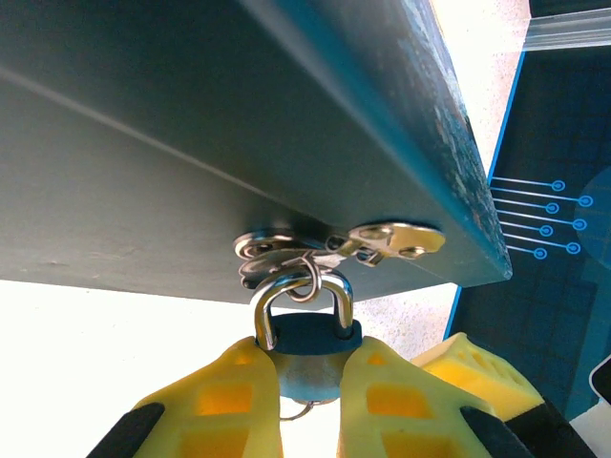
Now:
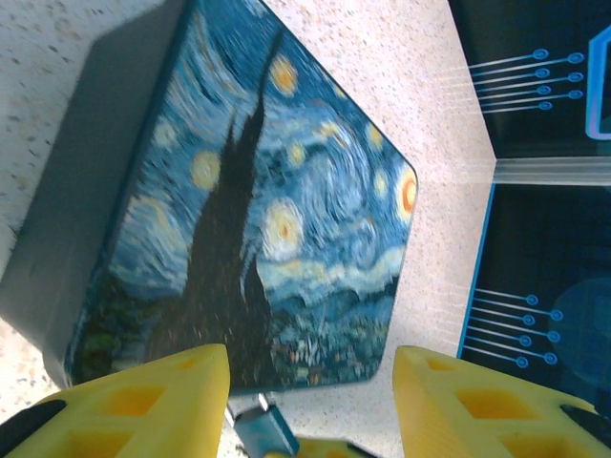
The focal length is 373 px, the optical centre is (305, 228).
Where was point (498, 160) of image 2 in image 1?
[533, 20]
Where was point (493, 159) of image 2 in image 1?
[527, 19]
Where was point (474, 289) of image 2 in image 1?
[492, 177]
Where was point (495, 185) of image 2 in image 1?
[524, 53]
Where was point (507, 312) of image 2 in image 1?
[528, 201]
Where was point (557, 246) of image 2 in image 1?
[595, 122]
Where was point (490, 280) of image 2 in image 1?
[510, 166]
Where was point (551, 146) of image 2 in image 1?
out of view
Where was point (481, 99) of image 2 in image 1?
out of view
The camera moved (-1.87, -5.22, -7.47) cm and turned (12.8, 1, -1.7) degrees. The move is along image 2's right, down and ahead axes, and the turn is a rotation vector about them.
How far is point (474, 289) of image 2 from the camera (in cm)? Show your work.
Same point in image 1: (492, 177)
Lens distortion: small
Corrected for the turn = (492, 177) rotated by (-12.8, -1, 1.7) degrees = (483, 266)
Disparity in y = 266 − 289 = -23 px
Pixels from centre = 266 − 228 = 38 px
Depth = (focal length × move down − pixels from centre × move ahead) ÷ disparity = (373 × (-5.22) − 38 × (-7.47)) ÷ (-23) = (-1947.06 − (-283.86)) ÷ (-23) = -1663.2 ÷ (-23) = 72.3 cm
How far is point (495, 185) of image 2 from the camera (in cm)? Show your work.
Same point in image 1: (524, 53)
Lens distortion: small
Corrected for the turn = (524, 53) rotated by (-12.8, -1, 1.7) degrees = (504, 153)
Disparity in y = 153 − 185 = -32 px
Pixels from centre = 153 − 228 = -75 px
Depth = (focal length × move down − pixels from centre × move ahead) ÷ disparity = (373 × (-5.22) − (-75) × (-7.47)) ÷ (-32) = (-1947.06 − 560.25) ÷ (-32) = -2507.31 ÷ (-32) = 78.4 cm
